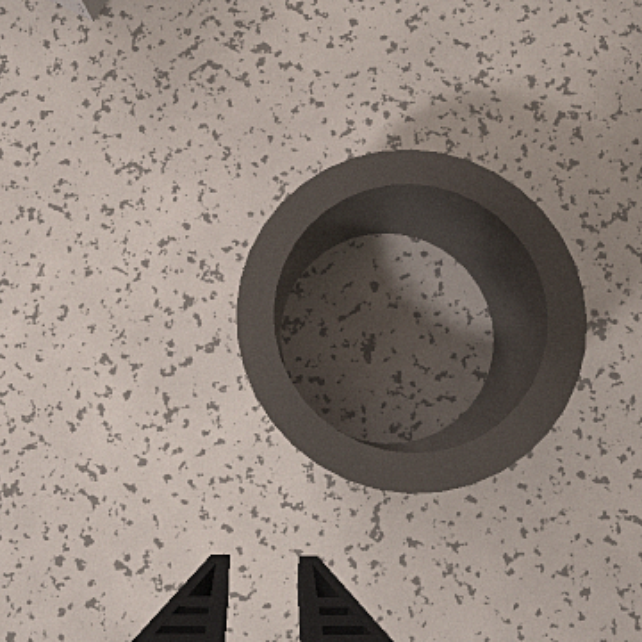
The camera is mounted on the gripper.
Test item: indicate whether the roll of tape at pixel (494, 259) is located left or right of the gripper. right
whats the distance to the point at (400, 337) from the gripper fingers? ~12.1 centimeters
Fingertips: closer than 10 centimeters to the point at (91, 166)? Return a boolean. false
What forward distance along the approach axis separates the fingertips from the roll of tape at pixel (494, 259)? ~9.5 centimeters
